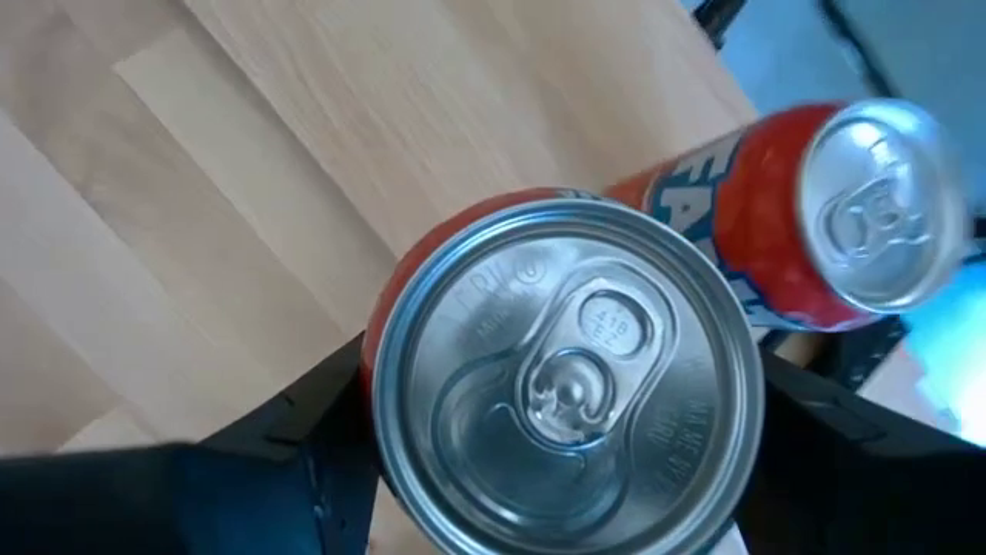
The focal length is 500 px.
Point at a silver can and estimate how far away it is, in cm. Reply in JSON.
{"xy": [885, 218], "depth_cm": 12.7}
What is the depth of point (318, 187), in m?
0.249
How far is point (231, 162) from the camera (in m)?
0.240
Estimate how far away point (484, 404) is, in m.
0.070
